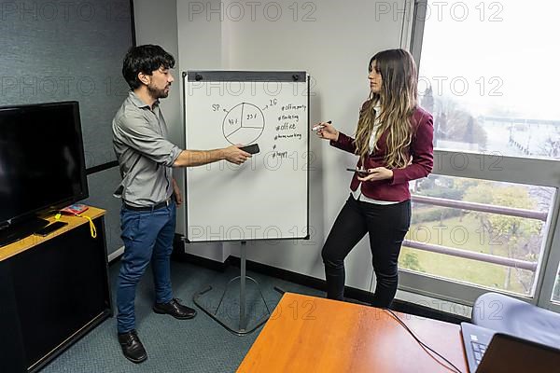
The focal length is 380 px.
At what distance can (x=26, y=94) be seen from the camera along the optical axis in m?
2.13

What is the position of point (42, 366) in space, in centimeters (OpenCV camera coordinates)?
(-121, 92, 197)

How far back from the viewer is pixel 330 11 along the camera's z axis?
229cm

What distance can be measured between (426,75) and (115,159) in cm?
218

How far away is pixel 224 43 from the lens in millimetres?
2514

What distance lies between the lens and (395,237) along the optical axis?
2004mm

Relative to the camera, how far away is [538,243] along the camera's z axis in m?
2.20

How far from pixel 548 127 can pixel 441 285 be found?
1098mm

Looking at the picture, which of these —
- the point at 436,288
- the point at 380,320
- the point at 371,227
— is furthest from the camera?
the point at 436,288

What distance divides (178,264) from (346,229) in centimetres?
157

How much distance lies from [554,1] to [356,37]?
3.20 feet

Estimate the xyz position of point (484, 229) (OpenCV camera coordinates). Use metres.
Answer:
(1.22, 0.26, 2.30)

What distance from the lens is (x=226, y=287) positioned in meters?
2.77

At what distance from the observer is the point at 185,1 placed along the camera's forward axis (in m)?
2.51

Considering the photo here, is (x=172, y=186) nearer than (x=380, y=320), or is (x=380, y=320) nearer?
(x=380, y=320)

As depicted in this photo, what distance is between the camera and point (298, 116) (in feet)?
7.06

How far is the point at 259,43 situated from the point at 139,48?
89cm

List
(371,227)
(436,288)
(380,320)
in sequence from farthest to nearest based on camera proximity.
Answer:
(436,288) > (371,227) > (380,320)

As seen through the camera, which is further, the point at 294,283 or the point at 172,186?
the point at 294,283

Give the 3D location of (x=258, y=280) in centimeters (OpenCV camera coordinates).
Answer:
(-16, 70, 288)

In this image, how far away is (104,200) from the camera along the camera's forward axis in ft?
9.09

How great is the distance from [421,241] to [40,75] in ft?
8.17

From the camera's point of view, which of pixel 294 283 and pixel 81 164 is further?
pixel 294 283
